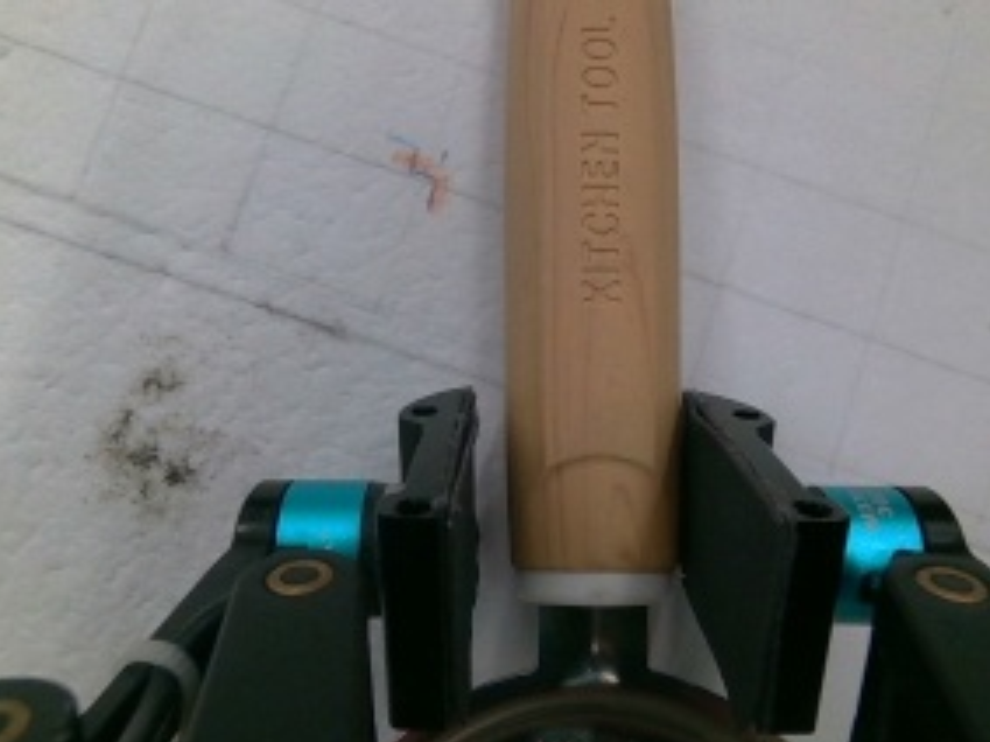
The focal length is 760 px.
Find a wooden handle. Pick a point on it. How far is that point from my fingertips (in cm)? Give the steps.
Where the fingertips would meet: pixel (568, 470), depth ~ 11.4 cm
Wooden handle: pixel (592, 138), depth ~ 9.0 cm
Forward = object depth - fingertip depth = 9.0 - 11.4 = -2.4 cm
Right of the fingertips ~ 0.1 cm
Down from the fingertips ~ -4.1 cm
Straight-line distance = sqrt(forward**2 + right**2 + down**2) = sqrt((-2.4)**2 + 0.1**2 + (-4.1)**2) = 4.8 cm
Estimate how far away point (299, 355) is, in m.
0.111
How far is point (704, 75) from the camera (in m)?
0.117
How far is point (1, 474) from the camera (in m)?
0.107
